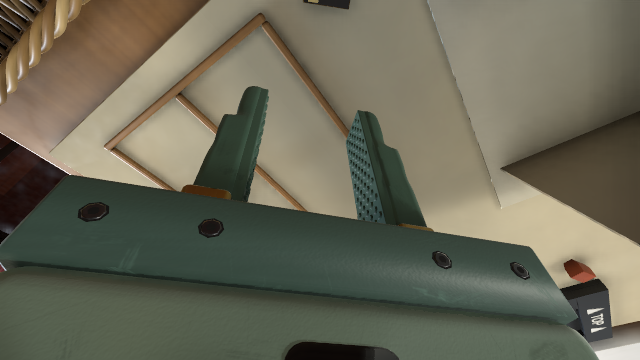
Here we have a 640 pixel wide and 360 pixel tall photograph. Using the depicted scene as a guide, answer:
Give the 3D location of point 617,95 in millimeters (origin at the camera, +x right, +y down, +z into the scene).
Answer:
(240, -68, 243)

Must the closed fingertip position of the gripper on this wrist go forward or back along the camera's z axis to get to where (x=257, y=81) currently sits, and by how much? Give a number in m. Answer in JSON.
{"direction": "forward", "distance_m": 0.083}

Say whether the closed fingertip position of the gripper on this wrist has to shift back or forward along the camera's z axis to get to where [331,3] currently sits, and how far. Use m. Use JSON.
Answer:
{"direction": "forward", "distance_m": 0.030}

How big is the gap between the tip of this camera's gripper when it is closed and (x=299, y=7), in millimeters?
98

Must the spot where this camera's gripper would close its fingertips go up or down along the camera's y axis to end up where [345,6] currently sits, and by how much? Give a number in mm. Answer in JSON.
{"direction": "up", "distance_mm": 73}

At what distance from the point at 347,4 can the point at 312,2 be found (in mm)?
21

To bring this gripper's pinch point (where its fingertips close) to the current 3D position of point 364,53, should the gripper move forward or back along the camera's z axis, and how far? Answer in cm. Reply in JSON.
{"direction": "forward", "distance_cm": 7.1}

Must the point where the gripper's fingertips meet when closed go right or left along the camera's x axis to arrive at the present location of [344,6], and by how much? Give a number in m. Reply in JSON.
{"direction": "right", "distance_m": 0.020}

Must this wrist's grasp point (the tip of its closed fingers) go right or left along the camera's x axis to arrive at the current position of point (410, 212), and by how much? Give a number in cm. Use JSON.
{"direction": "right", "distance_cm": 3.4}

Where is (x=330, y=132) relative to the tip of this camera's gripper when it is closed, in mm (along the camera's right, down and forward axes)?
(14, -11, 115)

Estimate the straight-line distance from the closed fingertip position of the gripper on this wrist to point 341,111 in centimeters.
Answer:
10.8

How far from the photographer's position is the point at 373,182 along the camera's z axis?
0.108 metres

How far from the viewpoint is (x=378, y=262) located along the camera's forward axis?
0.063m

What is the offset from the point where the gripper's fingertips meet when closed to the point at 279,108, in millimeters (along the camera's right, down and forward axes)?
(-28, -28, 99)

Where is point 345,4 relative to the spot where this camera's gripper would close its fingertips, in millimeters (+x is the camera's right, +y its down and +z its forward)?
(20, -74, 31)

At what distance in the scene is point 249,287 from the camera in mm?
54

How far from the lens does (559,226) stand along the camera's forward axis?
1.172 feet

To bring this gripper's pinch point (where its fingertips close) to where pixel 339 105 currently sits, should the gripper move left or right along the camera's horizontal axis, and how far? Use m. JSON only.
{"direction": "right", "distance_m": 0.021}
